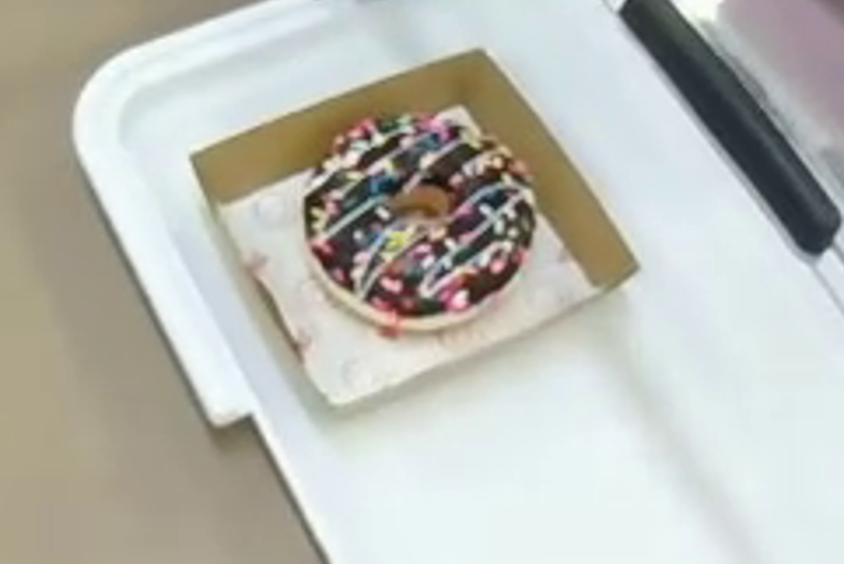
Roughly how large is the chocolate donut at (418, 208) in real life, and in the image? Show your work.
Physical span: about 9.2 cm
Edge pixels: (302, 222), (534, 222)
Span in the image = 534 - 302 = 232 px
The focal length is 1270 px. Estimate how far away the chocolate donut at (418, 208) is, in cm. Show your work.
Distance = focal length * physical span / span in the image = 1270 * 9.2 / 232 = 50.4 cm
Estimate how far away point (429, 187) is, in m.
0.506
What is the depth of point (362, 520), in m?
0.472
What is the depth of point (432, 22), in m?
0.583
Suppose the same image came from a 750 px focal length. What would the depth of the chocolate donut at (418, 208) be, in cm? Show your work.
Distance = focal length * physical span / span in the image = 750 * 9.2 / 232 = 29.7 cm
